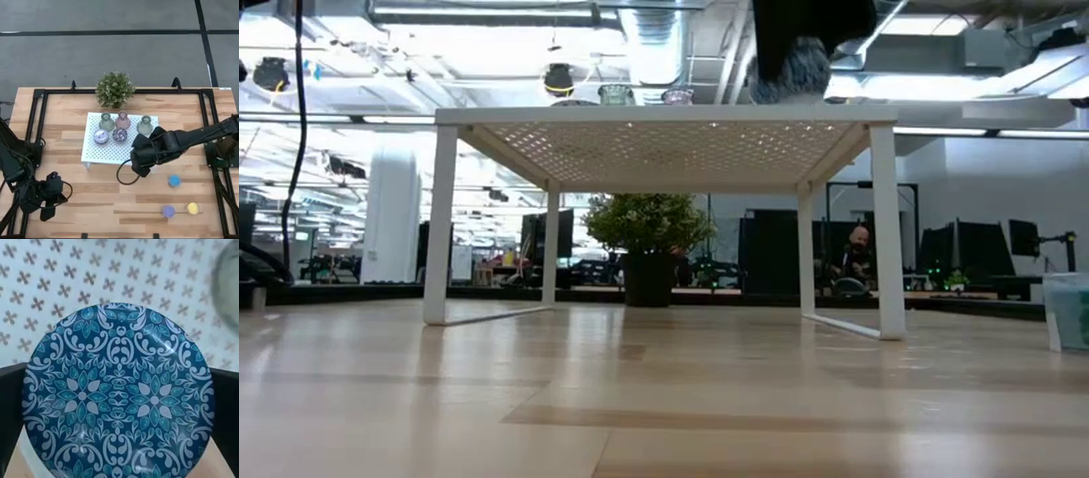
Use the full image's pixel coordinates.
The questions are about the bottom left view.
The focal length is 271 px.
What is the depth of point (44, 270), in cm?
14.7
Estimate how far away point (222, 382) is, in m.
0.089
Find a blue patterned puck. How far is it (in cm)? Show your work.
Position in the image: (117, 375)
Endpoints: (22, 390), (213, 390)
Size in the image = 213 - 22 = 191 px
Real size ≈ 6.4 cm
Depth = focal length * real size / size in the image = 271 * 6.4 / 191 = 9.1 cm
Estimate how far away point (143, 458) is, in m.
0.086
